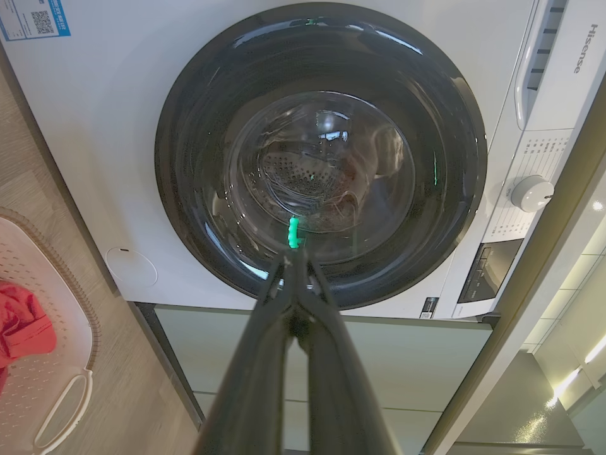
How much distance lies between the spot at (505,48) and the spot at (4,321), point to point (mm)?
707
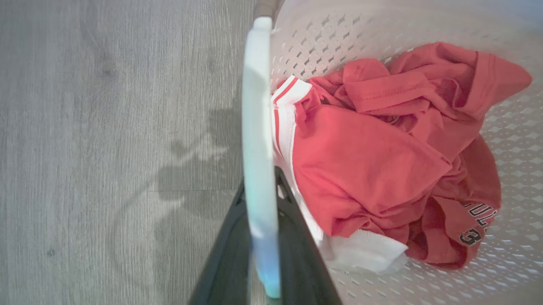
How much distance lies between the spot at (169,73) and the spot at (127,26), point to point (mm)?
87
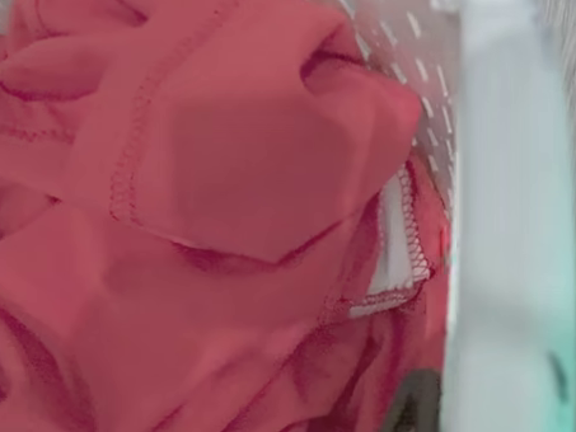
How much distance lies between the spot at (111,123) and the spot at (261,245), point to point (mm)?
37
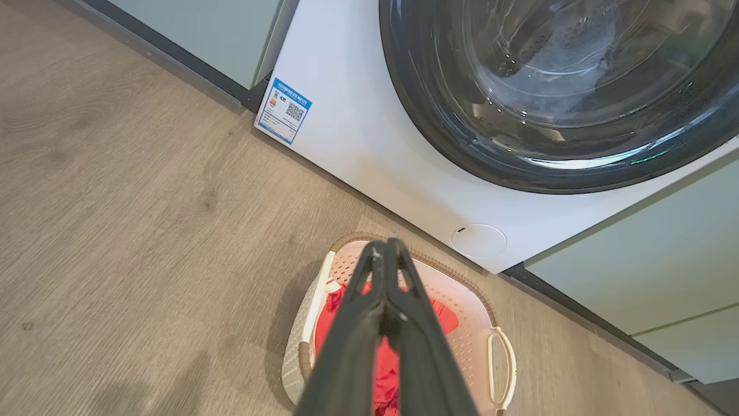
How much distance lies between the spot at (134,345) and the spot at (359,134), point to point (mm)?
420
